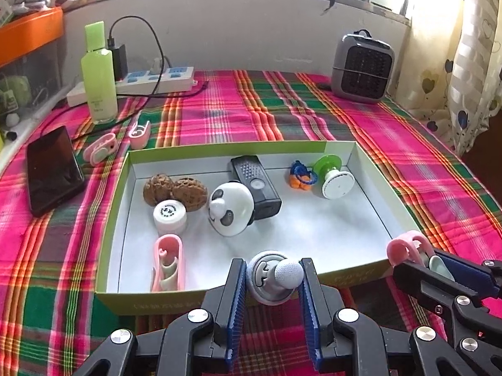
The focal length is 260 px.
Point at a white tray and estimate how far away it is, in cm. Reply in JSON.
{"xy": [380, 209], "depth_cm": 23.9}
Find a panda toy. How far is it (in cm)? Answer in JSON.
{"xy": [230, 208], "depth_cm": 19.5}
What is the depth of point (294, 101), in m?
0.41
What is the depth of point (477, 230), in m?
0.25
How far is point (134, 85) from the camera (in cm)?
36.8
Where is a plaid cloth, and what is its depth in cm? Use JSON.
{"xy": [397, 134], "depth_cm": 38.8}
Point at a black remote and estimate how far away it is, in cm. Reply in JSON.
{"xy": [257, 186], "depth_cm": 21.6}
